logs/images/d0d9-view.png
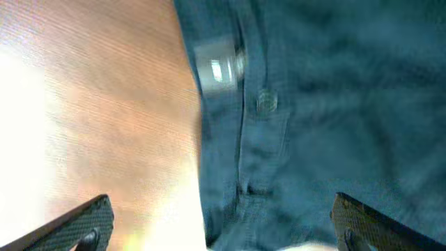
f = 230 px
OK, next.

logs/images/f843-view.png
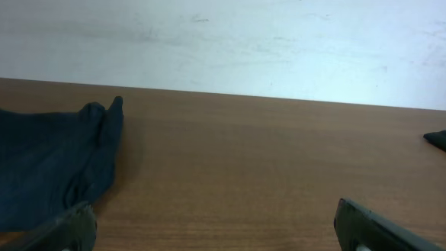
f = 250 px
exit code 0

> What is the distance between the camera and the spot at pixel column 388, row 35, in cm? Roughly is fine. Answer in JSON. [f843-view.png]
{"value_cm": 57}
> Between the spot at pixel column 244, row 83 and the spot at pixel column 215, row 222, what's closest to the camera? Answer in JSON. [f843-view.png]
{"value": "spot at pixel column 215, row 222"}
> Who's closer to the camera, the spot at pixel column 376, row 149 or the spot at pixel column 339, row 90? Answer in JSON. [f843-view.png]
{"value": "spot at pixel column 376, row 149"}
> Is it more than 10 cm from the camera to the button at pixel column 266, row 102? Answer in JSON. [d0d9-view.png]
{"value": true}
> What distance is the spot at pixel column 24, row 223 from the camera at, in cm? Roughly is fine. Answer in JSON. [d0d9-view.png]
{"value_cm": 23}
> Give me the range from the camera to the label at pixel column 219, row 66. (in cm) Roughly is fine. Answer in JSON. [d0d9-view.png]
{"value_cm": 18}
